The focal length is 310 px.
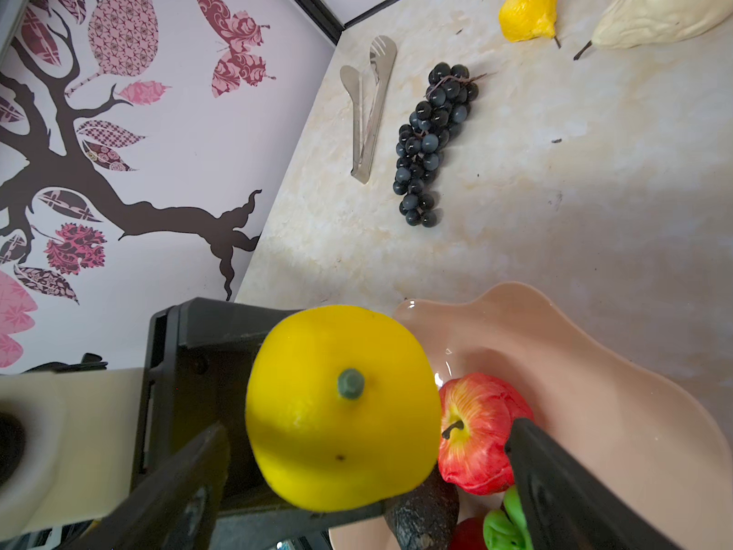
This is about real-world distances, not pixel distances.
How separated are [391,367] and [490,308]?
0.163 metres

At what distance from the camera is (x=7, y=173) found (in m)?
0.461

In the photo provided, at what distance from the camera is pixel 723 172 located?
0.658 ft

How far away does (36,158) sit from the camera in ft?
1.561

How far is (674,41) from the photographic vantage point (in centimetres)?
23.3

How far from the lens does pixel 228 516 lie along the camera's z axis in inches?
4.14

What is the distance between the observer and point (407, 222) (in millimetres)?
367

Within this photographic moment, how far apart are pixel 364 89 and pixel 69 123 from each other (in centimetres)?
48.8

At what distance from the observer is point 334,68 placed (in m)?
0.649

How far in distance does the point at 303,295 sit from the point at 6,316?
0.479 meters

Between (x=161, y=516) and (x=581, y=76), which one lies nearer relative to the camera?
(x=161, y=516)

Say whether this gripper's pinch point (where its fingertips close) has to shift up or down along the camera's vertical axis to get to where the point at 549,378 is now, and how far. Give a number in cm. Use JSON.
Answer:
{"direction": "down", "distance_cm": 2.1}

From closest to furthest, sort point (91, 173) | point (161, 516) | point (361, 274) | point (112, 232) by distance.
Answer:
point (161, 516) < point (361, 274) < point (91, 173) < point (112, 232)

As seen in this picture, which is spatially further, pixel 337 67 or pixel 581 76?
pixel 337 67

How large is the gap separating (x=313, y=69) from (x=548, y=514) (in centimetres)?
84.4

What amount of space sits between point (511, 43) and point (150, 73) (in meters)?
0.594

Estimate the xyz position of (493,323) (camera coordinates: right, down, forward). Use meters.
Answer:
(0.096, 0.034, 0.235)

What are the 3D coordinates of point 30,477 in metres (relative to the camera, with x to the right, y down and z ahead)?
(-0.094, 0.053, 0.089)

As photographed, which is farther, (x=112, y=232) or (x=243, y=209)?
(x=243, y=209)

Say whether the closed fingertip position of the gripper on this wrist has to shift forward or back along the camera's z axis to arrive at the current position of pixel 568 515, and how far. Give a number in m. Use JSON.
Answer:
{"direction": "back", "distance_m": 0.025}

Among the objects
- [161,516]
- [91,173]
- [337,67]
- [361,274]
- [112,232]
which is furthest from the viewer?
[337,67]

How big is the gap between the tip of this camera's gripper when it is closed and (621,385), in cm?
16.1

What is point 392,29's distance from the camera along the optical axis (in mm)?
533

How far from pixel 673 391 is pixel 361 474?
15.6cm

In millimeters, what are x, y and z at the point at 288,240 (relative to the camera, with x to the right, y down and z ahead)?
(-146, -61, 576)

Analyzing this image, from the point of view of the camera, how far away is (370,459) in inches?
3.33

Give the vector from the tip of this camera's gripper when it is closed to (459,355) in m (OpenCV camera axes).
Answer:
(0.080, 0.017, 0.169)
